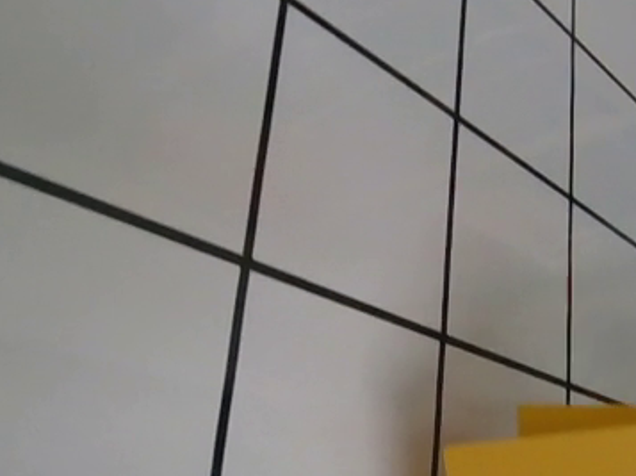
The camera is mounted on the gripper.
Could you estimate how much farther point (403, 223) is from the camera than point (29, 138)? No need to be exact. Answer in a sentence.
Point (403, 223) is farther by 10 cm.

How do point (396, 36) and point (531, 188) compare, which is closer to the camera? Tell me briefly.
Point (396, 36), I think.

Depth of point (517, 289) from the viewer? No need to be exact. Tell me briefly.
Somewhere near 33 cm.

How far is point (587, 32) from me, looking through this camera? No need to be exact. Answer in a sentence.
It's 43 cm away.

